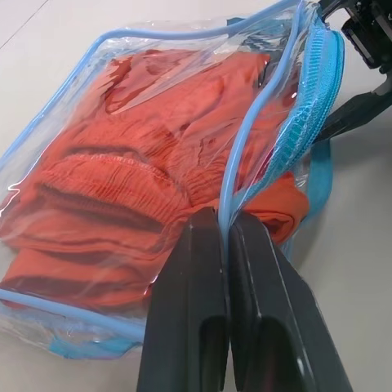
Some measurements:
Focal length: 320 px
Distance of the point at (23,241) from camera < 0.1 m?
No

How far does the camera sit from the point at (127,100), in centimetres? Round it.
Maybe 20 cm.

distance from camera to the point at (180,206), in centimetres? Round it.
It's 14 cm away.

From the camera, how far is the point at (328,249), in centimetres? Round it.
Maybe 17 cm.

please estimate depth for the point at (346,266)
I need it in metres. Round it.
0.17 m.

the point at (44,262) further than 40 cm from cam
No

